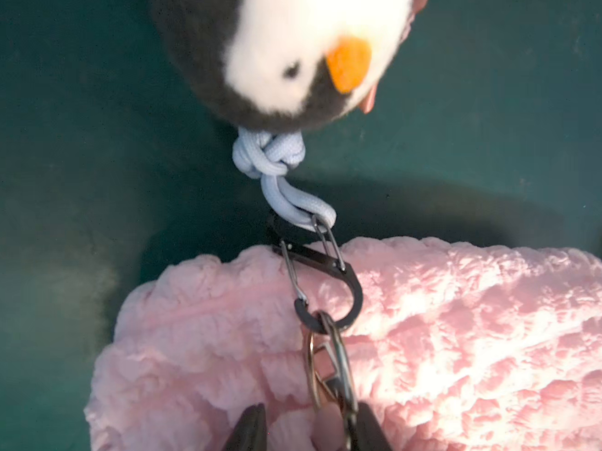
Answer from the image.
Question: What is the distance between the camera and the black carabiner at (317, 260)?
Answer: 11.3 centimeters

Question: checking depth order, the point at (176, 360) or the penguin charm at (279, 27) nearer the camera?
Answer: The penguin charm at (279, 27)

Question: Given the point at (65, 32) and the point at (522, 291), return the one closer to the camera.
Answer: The point at (65, 32)

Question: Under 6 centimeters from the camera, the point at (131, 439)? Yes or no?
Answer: No

